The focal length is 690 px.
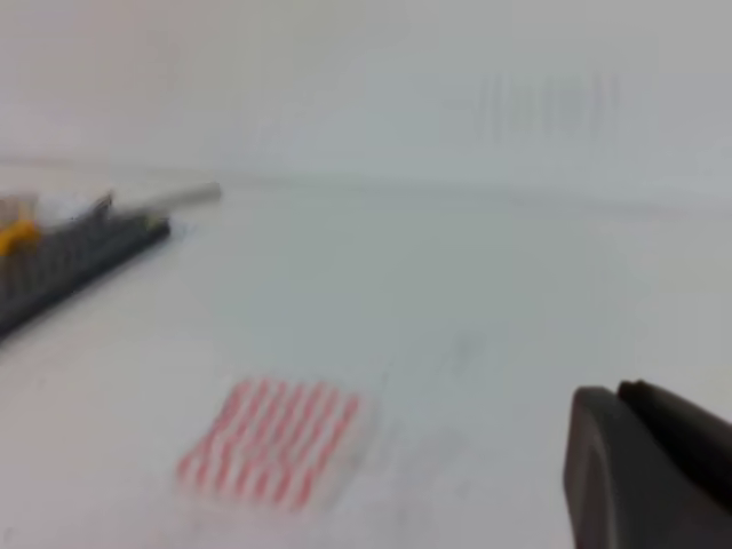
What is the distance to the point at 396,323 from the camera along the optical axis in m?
0.583

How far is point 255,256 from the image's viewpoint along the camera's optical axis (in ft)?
2.349

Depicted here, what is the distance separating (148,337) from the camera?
59.1cm

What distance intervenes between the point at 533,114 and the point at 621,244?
0.587ft

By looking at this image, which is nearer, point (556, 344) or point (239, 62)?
point (556, 344)

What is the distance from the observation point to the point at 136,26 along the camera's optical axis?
855mm

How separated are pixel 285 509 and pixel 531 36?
548 millimetres

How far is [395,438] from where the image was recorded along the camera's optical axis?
0.458 metres

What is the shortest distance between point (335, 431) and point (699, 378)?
0.260m

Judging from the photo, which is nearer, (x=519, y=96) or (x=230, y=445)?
(x=230, y=445)

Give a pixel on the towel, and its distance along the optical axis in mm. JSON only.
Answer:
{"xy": [271, 443], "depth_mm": 463}

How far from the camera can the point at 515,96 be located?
75.8 centimetres

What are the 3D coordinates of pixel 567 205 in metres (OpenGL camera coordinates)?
(0.236, 0.098, -0.769)

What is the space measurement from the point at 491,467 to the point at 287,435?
5.32 inches

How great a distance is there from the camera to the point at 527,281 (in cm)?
63.1

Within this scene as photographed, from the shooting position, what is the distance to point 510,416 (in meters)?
0.470

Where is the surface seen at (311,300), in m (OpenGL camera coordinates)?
(-0.038, -0.005, -0.627)

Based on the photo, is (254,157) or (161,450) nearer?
(161,450)
